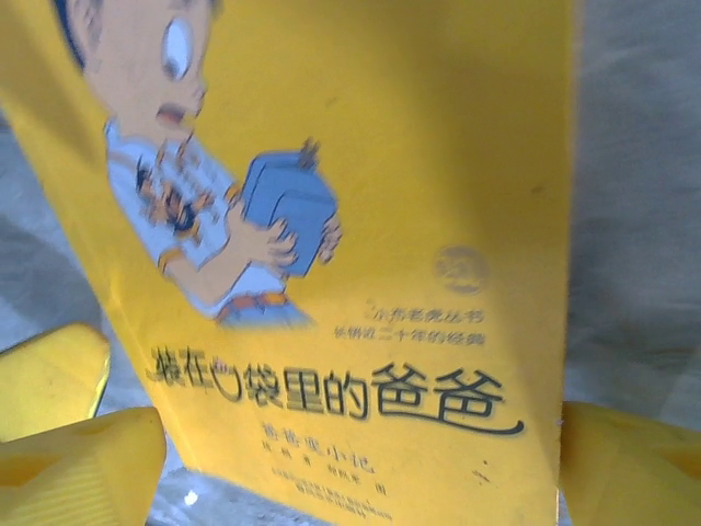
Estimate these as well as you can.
planar gripper move to the yellow comic book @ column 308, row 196: 0.4 inches left and 1.9 inches up
the cartoon boy @ column 139, row 49 left-right offset from the fingertips: 1.8 inches left
the cartoon boy @ column 139, row 49 offset from fingertips along pointing direction: 1.2 inches
fingers to the yellow comic book forward along the gripper's pointing direction: 0.6 inches
